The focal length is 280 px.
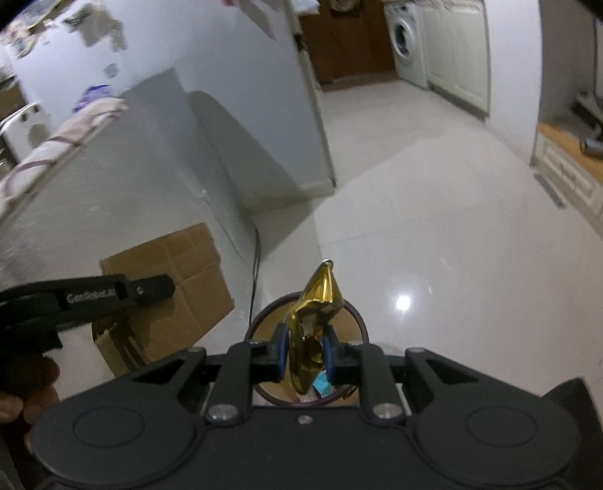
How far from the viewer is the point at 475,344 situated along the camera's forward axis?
642mm

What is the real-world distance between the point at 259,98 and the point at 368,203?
1.956 ft

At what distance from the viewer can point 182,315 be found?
0.721 feet

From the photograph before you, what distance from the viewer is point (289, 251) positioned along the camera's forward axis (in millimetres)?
1043

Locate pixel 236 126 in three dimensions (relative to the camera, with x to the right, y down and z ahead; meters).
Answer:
(-0.265, -0.508, 0.944)

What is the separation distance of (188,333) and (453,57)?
82.71 inches

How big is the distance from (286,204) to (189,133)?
59.5 centimetres

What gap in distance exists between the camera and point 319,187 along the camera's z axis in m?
1.190

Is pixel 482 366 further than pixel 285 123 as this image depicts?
No

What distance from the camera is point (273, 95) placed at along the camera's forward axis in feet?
2.878

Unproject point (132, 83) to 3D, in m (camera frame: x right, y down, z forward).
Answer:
(-0.645, -0.658, 0.727)

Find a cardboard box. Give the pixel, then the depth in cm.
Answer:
(177, 271), 22.5 cm

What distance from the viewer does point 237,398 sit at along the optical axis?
0.203ft

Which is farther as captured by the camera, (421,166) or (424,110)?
(424,110)

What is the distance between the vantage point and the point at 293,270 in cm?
97.6

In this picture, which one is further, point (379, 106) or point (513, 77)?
point (379, 106)

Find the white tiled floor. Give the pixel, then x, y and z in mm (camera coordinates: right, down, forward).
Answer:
(433, 226), at (461, -128, 947)

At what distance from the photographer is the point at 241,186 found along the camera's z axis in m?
1.134

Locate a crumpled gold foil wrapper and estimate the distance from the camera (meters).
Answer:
[315, 320], 0.128 meters

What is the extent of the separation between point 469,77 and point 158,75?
1726 millimetres

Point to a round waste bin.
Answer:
(358, 322)
